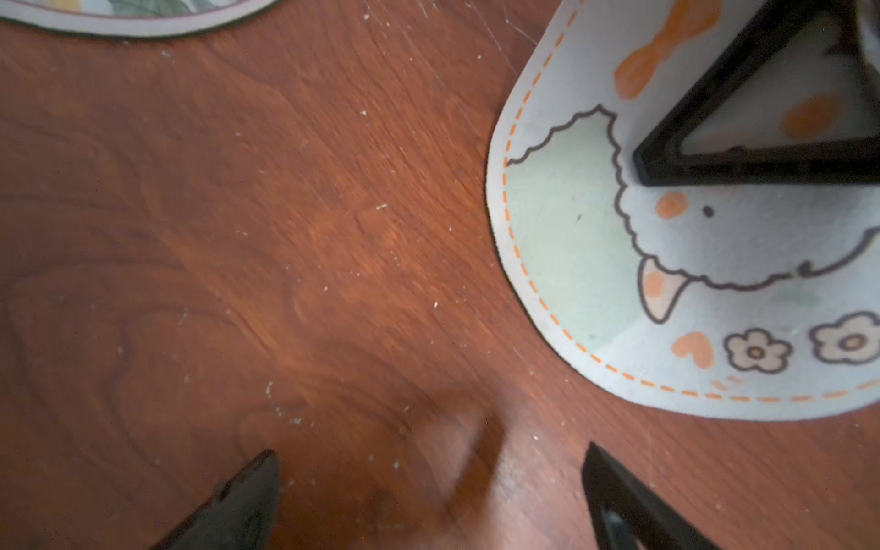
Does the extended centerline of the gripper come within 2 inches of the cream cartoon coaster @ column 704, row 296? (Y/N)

N

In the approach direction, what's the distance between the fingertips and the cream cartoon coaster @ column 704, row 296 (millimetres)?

Estimated 33 millimetres.

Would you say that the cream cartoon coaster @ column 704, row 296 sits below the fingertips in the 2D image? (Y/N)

N.

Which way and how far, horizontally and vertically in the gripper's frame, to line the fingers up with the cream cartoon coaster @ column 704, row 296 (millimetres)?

You'd move 96 millimetres right and 34 millimetres up.

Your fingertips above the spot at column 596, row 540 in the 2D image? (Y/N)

Y.

